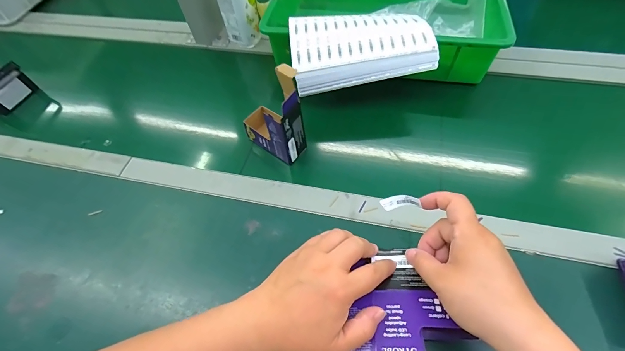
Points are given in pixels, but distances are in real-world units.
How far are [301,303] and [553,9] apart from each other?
3.409 ft

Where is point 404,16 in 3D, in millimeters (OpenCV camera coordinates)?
(149, -256, 474)

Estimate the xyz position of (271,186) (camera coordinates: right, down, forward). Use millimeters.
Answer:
(-62, 16, 444)

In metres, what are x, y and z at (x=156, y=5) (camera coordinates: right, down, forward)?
(-0.604, -0.661, 1.141)

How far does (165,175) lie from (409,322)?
1.342 feet

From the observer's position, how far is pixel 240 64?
66.9 cm

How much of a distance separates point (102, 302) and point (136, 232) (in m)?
0.111

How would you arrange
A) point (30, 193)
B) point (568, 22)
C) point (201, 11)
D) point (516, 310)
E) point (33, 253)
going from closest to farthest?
point (516, 310), point (33, 253), point (30, 193), point (201, 11), point (568, 22)

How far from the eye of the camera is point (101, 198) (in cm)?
45.2

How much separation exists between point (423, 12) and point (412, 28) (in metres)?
0.208

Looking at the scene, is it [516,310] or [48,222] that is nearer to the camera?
[516,310]

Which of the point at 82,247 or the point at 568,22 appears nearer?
the point at 82,247

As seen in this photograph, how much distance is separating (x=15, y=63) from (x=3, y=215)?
313mm

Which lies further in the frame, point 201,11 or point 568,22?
point 568,22

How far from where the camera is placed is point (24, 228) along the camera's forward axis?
431 mm

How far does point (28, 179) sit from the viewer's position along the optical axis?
0.467m

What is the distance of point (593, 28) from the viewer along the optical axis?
32.03 inches

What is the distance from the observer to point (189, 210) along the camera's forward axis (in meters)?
0.464

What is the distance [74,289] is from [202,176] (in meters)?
0.215

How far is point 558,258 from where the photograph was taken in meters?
0.359

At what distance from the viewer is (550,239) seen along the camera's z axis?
14.69 inches

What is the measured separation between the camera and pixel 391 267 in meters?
0.290

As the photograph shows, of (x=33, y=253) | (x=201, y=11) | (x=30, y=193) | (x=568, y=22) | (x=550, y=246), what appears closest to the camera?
(x=550, y=246)
